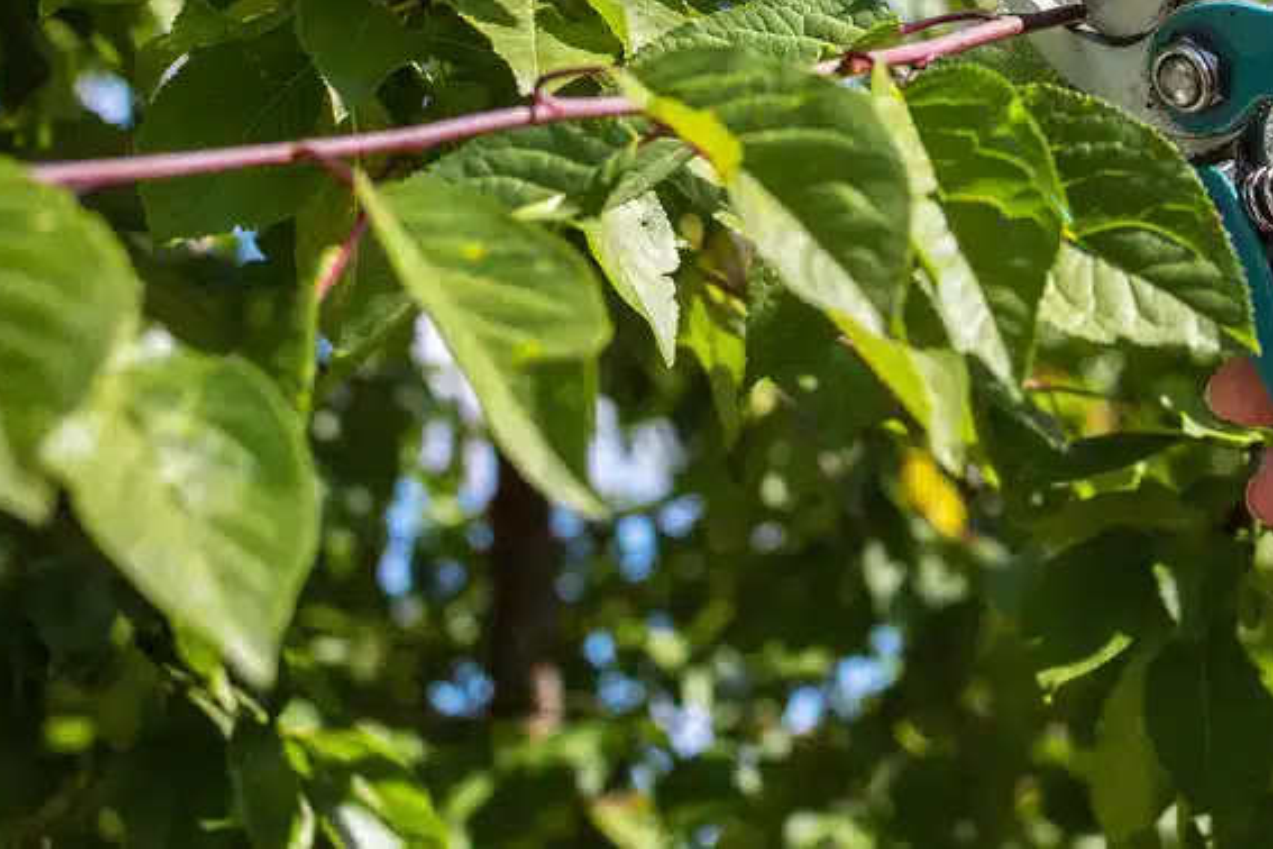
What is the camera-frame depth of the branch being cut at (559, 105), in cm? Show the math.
Opposite edges: (52, 185), (1085, 12)
True size parallel to the image plane ≈ 17.2 cm
Apparent size = √((1085 − 52)² + (185 − 12)²) = 1047 px
Focal length ≈ 3630 px
Distance from the camera = focal length × true size / apparent size = 3630 × 17.2 / 1047 = 59.6 cm
